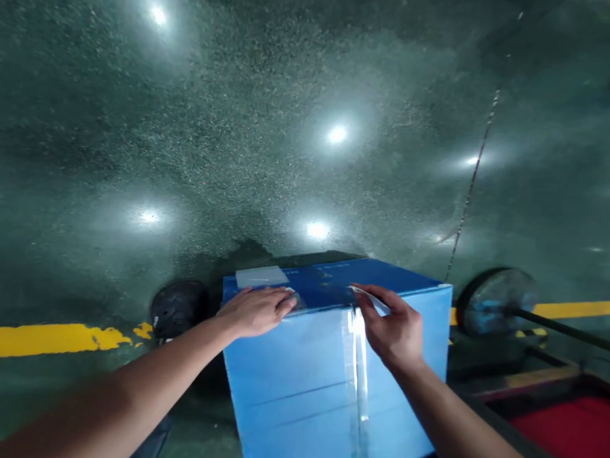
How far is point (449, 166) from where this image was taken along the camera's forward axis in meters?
0.781

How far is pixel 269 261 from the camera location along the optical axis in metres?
0.613

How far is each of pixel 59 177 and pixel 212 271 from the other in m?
0.430

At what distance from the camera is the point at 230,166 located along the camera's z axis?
52.8cm

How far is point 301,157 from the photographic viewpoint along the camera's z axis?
0.591 metres

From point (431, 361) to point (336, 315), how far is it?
0.976 feet

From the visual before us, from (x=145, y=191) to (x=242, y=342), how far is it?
471 millimetres

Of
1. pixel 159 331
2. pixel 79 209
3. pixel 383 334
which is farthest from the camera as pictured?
pixel 159 331

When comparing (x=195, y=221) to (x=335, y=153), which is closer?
(x=195, y=221)

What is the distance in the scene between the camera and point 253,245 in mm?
587

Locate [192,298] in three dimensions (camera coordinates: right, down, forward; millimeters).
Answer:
(-283, 230, 511)

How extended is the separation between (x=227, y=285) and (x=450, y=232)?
0.802m

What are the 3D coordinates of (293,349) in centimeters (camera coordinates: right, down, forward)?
(-2.3, 27.6, 37.2)

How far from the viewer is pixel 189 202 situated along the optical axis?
50.8cm

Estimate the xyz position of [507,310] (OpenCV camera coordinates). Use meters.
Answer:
(0.829, 0.449, 0.990)

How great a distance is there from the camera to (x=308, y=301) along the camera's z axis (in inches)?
15.85

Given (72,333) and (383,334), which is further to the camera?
(72,333)

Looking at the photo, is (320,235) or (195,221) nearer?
(195,221)

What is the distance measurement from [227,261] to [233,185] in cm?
26.6

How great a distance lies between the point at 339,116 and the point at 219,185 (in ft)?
1.341

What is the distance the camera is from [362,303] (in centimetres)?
33.9

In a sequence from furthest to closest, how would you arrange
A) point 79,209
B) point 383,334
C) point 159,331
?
point 159,331 → point 79,209 → point 383,334

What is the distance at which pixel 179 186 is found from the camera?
49.5 cm
